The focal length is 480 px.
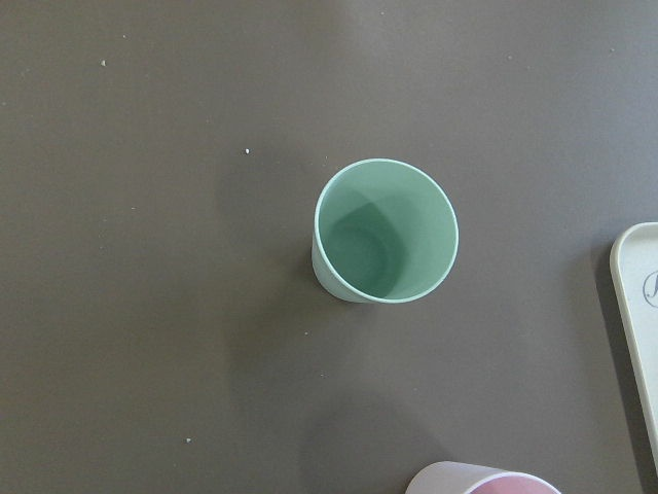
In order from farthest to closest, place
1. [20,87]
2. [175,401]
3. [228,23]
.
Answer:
[228,23] > [20,87] > [175,401]

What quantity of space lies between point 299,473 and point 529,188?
10.18 inches

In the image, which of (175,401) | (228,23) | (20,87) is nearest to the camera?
(175,401)

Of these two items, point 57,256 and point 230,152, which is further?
point 230,152

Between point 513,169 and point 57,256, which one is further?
point 513,169

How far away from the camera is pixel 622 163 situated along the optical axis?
1.255ft

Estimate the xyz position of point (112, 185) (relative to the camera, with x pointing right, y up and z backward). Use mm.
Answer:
(-139, 41, -307)

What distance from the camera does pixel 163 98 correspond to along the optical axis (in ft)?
1.073

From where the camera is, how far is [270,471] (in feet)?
0.935

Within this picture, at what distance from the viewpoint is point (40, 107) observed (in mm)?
311

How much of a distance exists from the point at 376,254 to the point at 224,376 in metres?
0.126

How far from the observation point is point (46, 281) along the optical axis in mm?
287

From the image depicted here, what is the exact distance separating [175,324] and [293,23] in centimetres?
23.5

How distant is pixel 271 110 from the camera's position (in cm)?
33.9

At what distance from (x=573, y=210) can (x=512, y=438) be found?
0.175 metres

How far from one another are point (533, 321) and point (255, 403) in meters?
0.199

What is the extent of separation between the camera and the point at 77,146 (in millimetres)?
309

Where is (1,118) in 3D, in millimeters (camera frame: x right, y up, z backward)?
(-210, 84, -305)

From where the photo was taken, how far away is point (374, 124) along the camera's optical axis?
35.1 centimetres

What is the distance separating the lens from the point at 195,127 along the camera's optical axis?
32.6 cm

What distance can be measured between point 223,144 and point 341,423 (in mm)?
199

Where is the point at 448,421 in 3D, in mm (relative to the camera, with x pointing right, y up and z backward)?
(77, -111, -311)

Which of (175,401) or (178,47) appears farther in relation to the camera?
(178,47)
